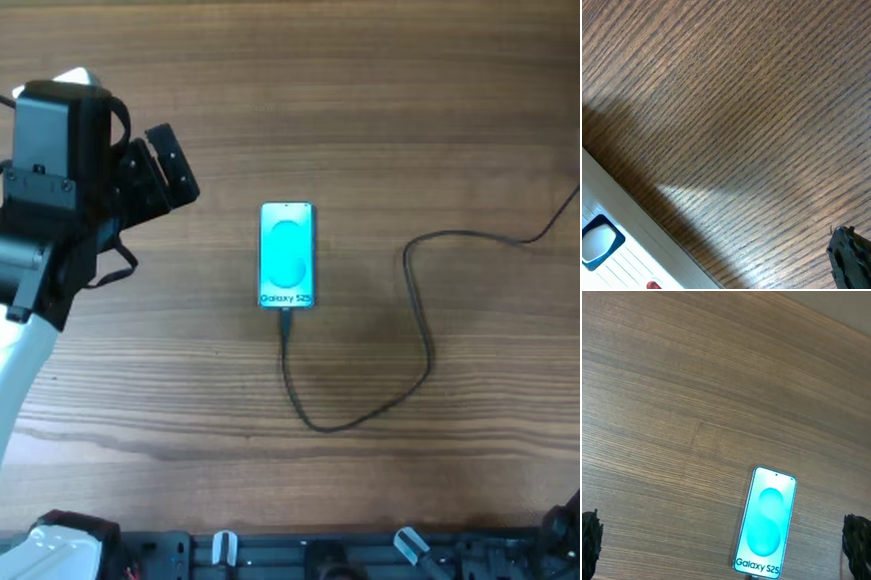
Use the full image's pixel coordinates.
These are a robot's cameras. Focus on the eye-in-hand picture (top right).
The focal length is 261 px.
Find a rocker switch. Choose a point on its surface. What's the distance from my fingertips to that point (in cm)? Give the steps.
Where the fingertips would meet: pixel (705, 239), depth ≈ 9.5 cm
Rocker switch: pixel (601, 242), depth ≈ 10.8 cm
Ahead = object depth − fingertip depth = 10.8 − 9.5 = 1.3 cm
Right of the fingertips ≈ -4.3 cm
Down from the fingertips ≈ 0.6 cm
Straight-line distance = √(ahead² + right² + down²) = √(1.3² + (-4.3)² + 0.6²) = 4.5 cm
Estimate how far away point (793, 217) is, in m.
0.112
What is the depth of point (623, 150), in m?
0.120
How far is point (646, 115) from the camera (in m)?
0.114
